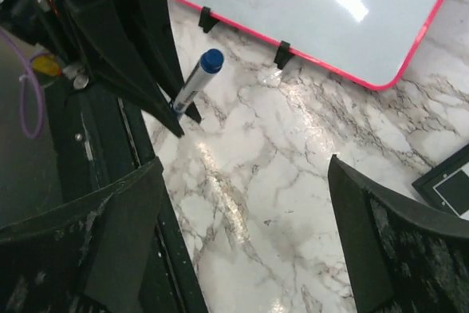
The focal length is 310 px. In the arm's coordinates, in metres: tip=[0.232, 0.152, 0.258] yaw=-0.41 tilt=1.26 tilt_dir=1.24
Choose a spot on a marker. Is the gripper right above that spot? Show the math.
Marker: at (210, 64)
Spot straight below the gripper: (300, 219)
Offset right in the picture: about -0.008 m
Offset up in the picture: about 0.041 m
Picture right, in the arm's axes = (cos(yaw), sin(yaw)) = (cos(-0.41), sin(-0.41)) = (0.917, -0.399)
Picture up, in the arm's axes = (-sin(yaw), cos(yaw)) = (0.399, 0.917)
Move = offset right * picture right + offset up * picture up = -0.008 * (0.917, -0.399) + 0.041 * (0.399, 0.917) = (0.009, 0.041) m
New position = tip + move = (0.232, 0.152) + (0.009, 0.041) = (0.241, 0.193) m
Length of the move = sqrt(0.009^2 + 0.041^2) = 0.042 m
Lined up (within 0.02 m)? 0.042 >= 0.02, so no
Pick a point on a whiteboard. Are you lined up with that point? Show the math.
Whiteboard: at (353, 0)
Spot straight below the gripper: (300, 219)
Offset right in the picture: about 0.086 m
Offset up in the picture: about 0.243 m
Picture right, in the arm's axes = (cos(yaw), sin(yaw)) = (cos(-0.41), sin(-0.41)) = (0.917, -0.399)
Picture up, in the arm's axes = (-sin(yaw), cos(yaw)) = (0.399, 0.917)
Move = offset right * picture right + offset up * picture up = 0.086 * (0.917, -0.399) + 0.243 * (0.399, 0.917) = (0.176, 0.189) m
New position = tip + move = (0.232, 0.152) + (0.176, 0.189) = (0.408, 0.341) m
Length of the move = sqrt(0.176^2 + 0.189^2) = 0.258 m
Lined up (within 0.02 m)? 0.258 >= 0.02, so no
